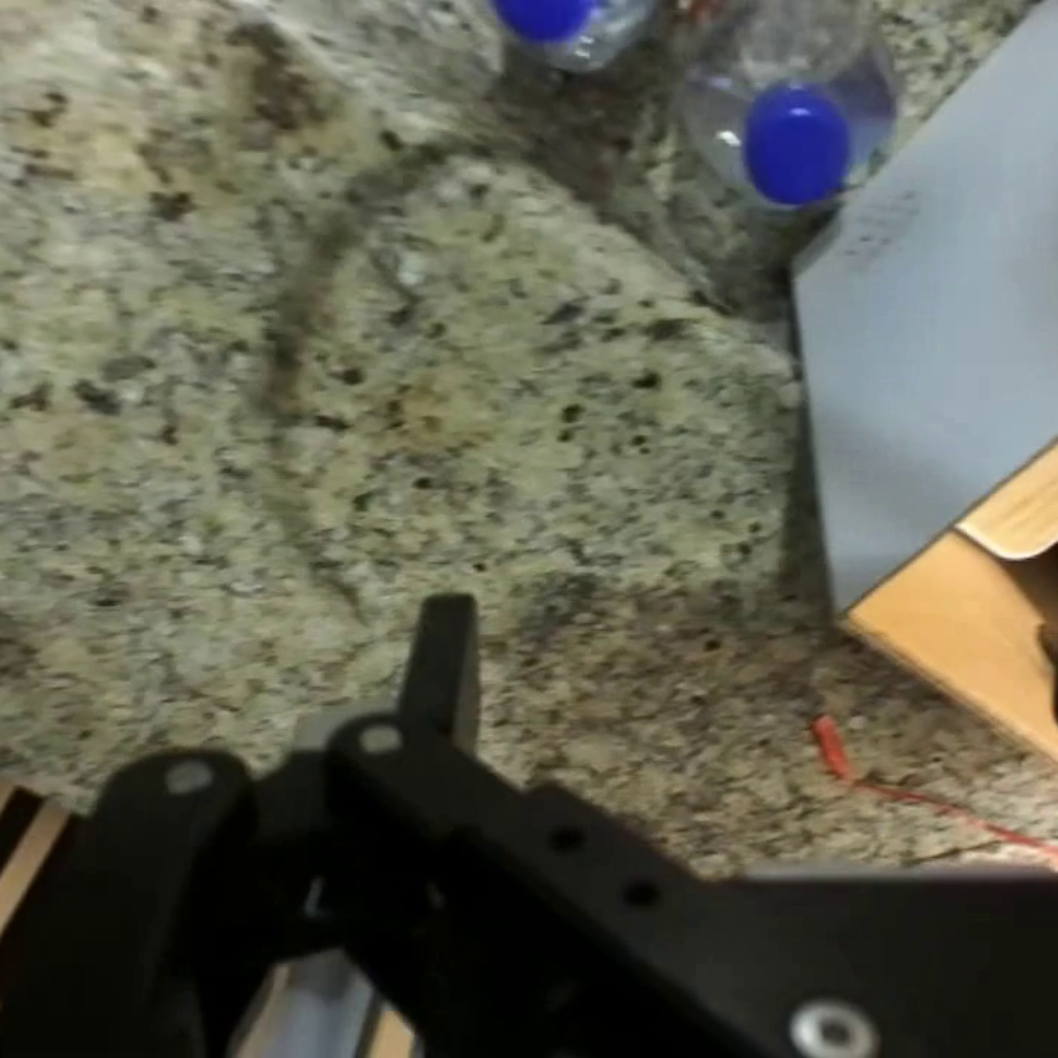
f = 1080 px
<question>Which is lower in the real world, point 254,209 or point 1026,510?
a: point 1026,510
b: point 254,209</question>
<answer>b</answer>
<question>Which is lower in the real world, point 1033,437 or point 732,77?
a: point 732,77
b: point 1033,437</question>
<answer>a</answer>
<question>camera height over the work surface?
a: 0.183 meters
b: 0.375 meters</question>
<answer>b</answer>
